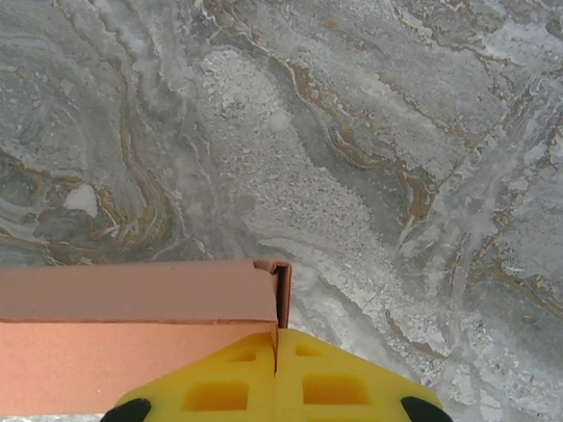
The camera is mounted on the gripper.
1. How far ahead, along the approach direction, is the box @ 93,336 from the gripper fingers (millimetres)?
approximately 7 mm
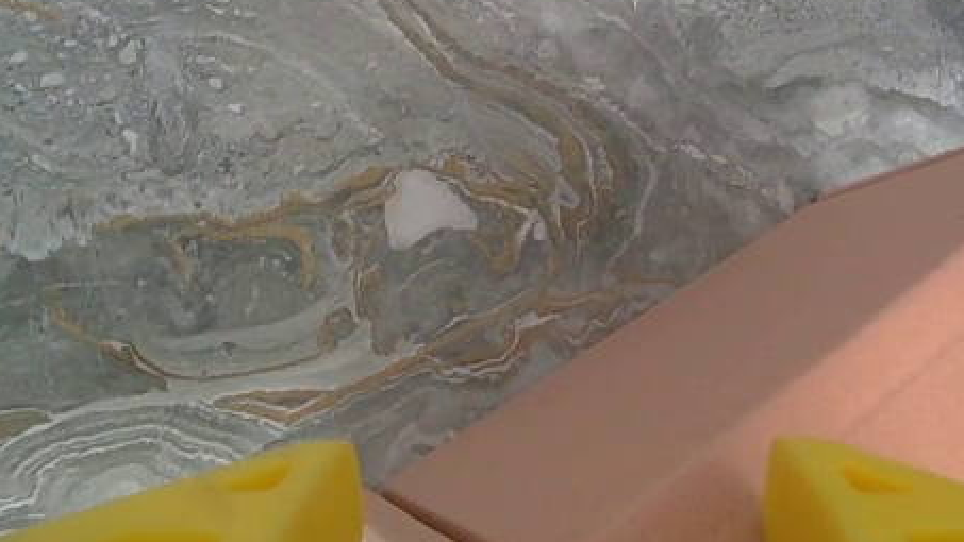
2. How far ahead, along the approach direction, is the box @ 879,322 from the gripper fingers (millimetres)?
approximately 26 mm
